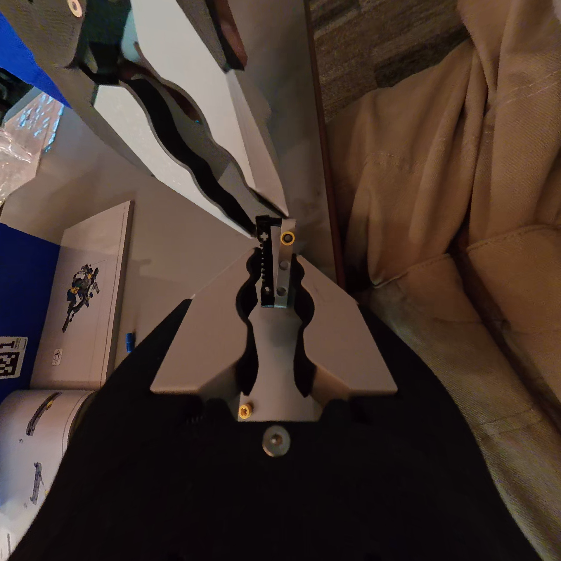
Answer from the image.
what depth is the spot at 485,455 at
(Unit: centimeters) 11.3 cm
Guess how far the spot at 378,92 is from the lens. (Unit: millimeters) 174 mm
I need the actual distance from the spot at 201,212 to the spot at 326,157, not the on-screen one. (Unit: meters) 0.112 m
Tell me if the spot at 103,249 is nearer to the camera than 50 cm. Yep
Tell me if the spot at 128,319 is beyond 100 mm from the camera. Yep
